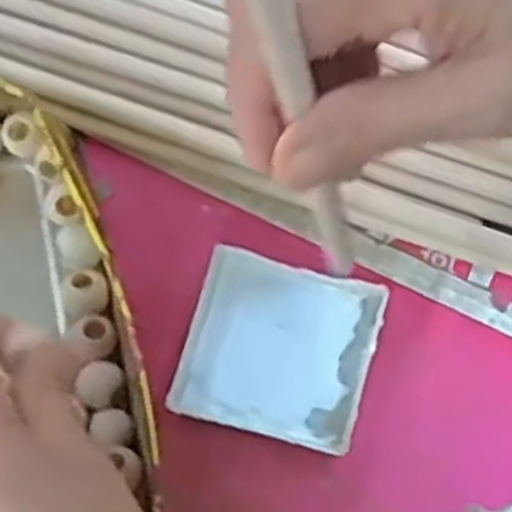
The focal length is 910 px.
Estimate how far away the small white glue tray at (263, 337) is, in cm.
38.0
